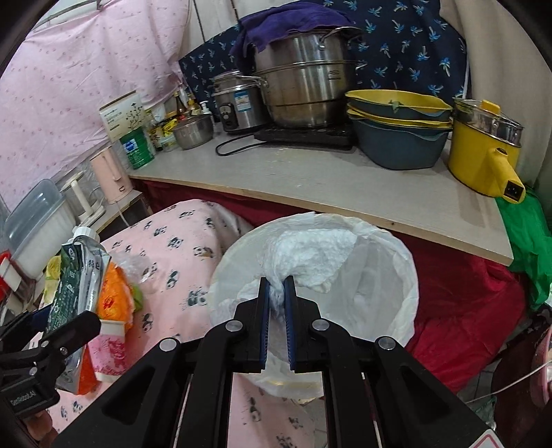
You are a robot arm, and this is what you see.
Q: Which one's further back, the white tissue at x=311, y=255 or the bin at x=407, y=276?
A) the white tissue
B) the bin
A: B
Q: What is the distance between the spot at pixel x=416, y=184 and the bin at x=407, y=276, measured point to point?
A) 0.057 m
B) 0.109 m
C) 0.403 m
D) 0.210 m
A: D
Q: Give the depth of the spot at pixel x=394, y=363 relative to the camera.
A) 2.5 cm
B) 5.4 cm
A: B
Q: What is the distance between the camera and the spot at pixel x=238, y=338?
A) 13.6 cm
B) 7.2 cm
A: B
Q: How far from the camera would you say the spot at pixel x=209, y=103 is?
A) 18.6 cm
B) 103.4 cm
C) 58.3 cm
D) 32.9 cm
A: B
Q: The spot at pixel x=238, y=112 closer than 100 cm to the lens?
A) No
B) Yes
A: B
